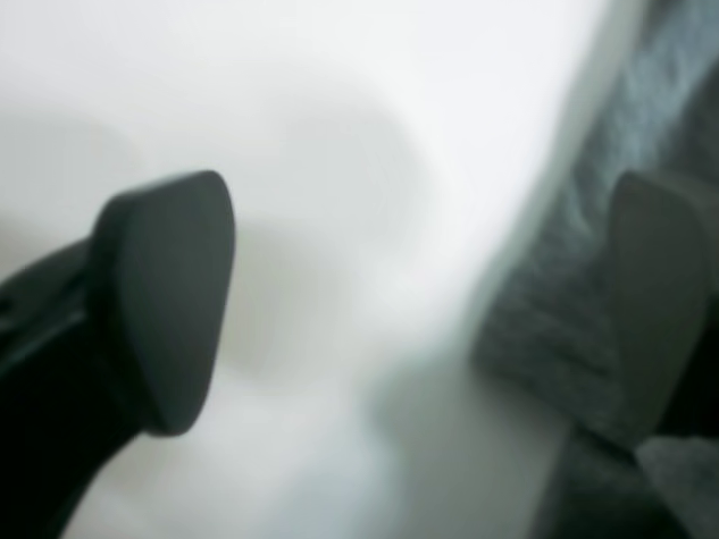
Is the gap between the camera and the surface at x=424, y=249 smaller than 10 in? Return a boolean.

True

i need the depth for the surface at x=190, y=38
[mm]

Around 162 mm

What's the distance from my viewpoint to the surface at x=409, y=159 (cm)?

Around 16.1 cm

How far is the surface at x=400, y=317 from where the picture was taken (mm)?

Around 158 mm

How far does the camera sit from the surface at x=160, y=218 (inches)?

Around 3.4 in

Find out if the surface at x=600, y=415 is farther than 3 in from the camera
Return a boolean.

True

